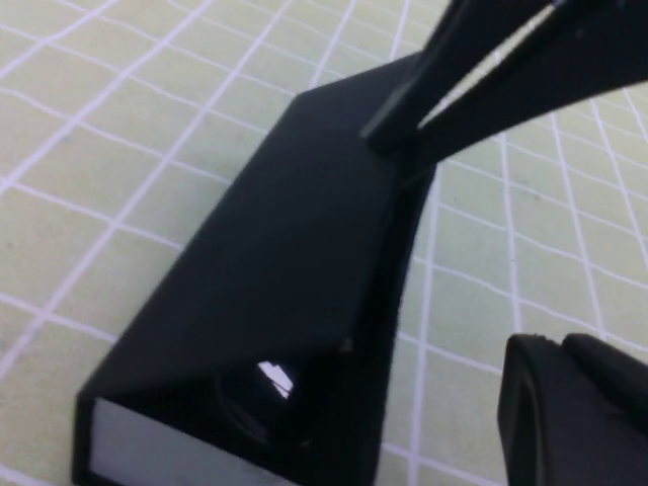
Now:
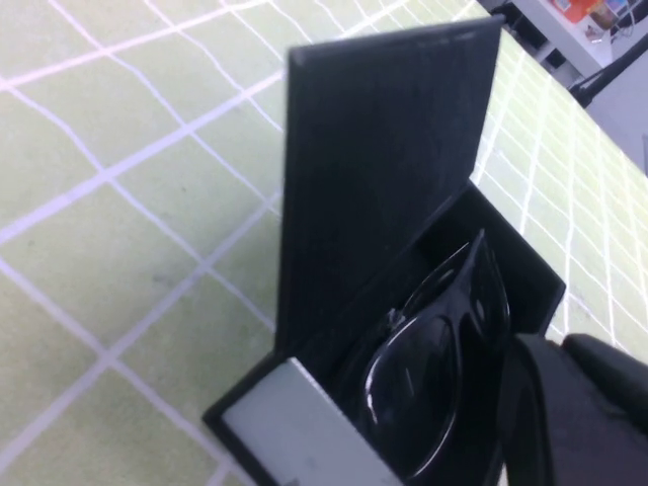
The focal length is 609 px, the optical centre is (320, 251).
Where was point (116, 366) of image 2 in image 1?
out of view
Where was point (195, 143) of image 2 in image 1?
[20, 192]
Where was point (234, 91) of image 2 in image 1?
[60, 122]
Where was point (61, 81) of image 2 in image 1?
out of view
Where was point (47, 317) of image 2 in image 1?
out of view
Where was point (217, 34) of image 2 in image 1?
[33, 73]
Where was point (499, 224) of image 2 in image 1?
hidden
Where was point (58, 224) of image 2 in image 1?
out of view
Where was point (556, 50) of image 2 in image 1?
out of view
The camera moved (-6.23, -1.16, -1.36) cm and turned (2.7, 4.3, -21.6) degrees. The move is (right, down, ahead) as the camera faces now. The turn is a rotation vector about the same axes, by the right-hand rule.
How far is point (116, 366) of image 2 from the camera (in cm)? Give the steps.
Match in image 1: out of view, so can't triangulate
Depth ≈ 15.2 cm
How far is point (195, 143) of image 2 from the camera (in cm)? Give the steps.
Match in image 1: (20, 192)
Lens distortion: small
Corrected for the turn = (20, 192) rotated by (-2.7, -4.3, 21.6) degrees = (4, 100)
Disparity in x = 4 - 195 = -191 px
Pixels from centre = 4 - 320 = -316 px
Depth = (focal length · move right - pixels from centre · move ahead) / disparity = (609 · (-6.23) - (-316) · (-1.36)) / (-191) = (-3794.07 - 429.76) / (-191) = -4223.83 / (-191) = 22.1 cm
